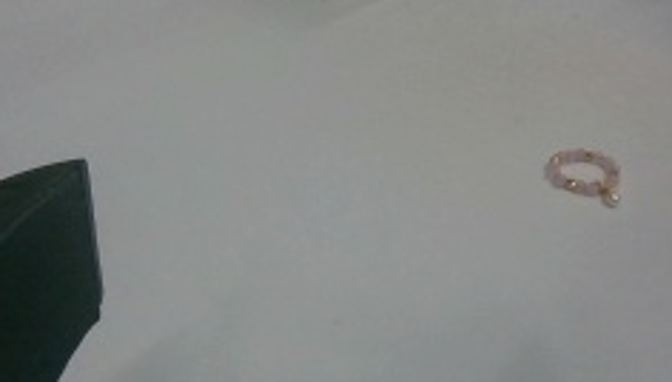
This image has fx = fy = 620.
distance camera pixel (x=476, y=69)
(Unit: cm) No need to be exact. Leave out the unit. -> 30
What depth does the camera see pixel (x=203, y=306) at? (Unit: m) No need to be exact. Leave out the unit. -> 0.19
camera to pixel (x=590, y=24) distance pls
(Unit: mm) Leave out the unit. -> 346
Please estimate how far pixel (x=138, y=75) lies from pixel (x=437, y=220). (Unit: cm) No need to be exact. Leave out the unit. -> 16
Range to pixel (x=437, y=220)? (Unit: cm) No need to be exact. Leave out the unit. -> 22
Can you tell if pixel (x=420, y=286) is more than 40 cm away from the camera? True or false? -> false
